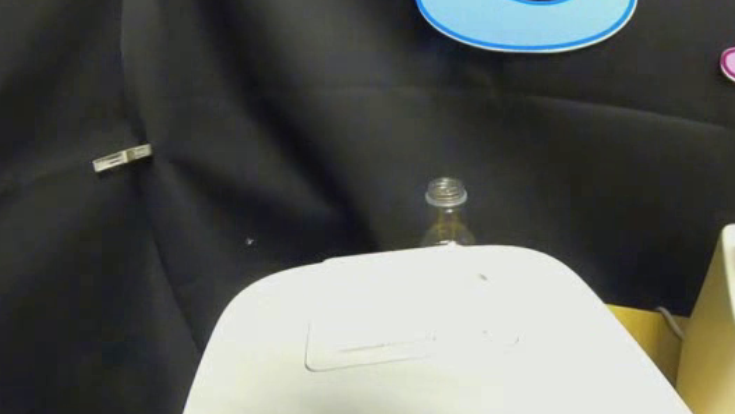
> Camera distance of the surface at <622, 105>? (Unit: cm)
Around 46.1 centimetres.
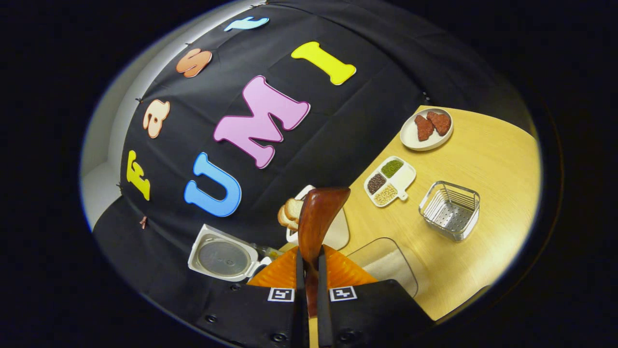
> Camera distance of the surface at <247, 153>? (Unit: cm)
Around 62.7 centimetres.
